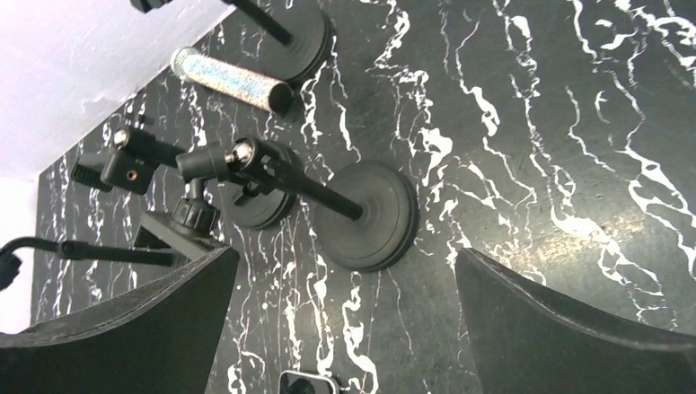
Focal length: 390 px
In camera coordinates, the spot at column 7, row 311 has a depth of 29.5 inches.
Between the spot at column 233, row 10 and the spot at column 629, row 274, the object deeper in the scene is the spot at column 233, row 10.
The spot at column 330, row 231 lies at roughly 15.6 inches from the camera.
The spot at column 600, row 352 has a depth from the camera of 2.6 inches.
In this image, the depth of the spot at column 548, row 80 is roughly 13.1 inches.
